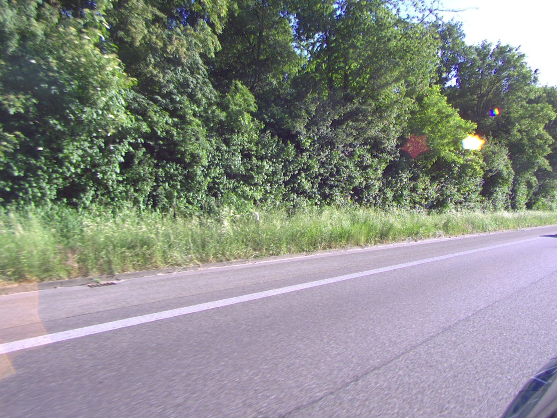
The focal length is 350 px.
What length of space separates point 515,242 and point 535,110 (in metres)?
28.5

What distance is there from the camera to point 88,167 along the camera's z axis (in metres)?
10.9

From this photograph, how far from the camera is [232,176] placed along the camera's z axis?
14.2 metres

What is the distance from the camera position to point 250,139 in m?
15.3

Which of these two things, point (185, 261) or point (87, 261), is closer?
point (87, 261)

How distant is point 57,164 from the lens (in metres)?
9.68

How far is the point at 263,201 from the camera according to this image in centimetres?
1374

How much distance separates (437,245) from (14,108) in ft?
48.2

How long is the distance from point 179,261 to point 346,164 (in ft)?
40.9

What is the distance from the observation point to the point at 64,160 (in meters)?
9.59

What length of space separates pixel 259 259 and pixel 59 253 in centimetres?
492

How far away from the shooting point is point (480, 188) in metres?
31.0

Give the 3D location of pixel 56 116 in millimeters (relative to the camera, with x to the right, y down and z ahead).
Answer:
(-6252, -2510, 9474)

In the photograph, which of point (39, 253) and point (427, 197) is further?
point (427, 197)

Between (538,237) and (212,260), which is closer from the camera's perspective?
(212,260)

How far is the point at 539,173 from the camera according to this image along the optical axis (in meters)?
46.5

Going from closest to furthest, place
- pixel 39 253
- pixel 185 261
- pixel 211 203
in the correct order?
pixel 39 253 → pixel 185 261 → pixel 211 203

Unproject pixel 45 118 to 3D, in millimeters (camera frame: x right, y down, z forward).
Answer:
(-6498, -2419, 9337)

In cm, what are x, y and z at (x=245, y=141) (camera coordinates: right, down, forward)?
(-143, -277, 1476)

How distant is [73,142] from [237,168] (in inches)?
256

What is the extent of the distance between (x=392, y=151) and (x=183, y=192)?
14.6 metres

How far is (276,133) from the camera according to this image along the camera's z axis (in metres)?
15.8

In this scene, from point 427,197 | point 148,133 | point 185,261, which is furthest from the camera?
point 427,197
